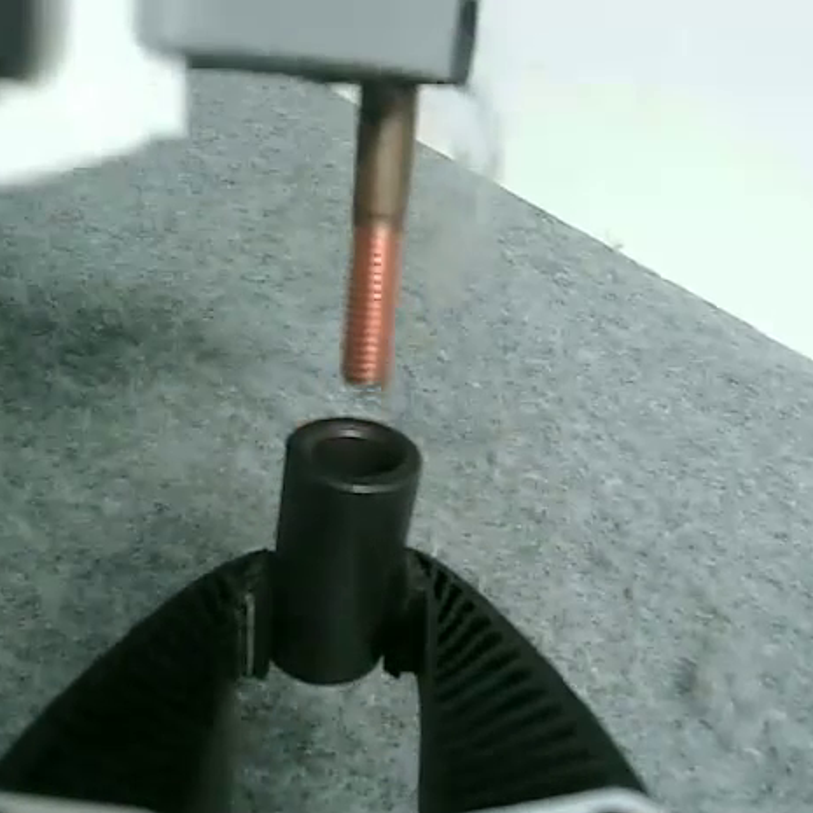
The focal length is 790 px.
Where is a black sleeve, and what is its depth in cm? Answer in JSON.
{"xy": [350, 527], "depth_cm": 10.8}
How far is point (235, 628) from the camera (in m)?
0.106
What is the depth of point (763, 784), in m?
0.220
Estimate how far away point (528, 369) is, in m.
0.345
